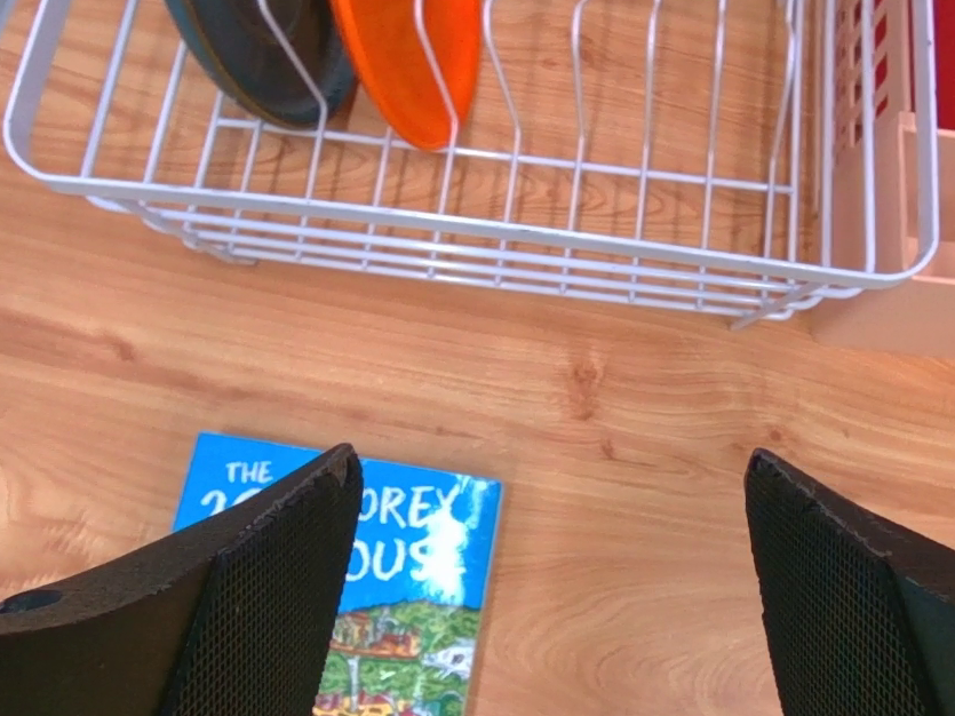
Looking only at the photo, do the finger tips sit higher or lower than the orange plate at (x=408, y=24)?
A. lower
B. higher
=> A
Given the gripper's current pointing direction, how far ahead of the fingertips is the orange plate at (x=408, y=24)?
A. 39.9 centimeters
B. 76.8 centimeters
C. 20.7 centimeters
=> C
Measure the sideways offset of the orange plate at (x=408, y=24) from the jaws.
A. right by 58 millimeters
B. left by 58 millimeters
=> B
